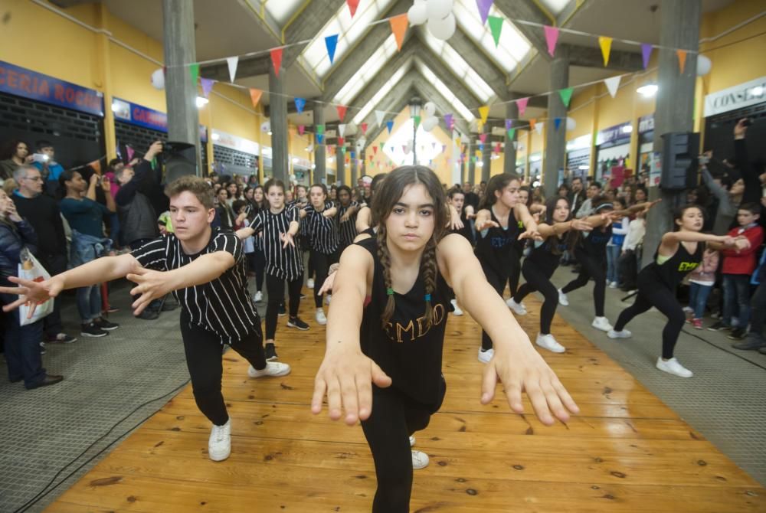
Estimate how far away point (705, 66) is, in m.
5.941
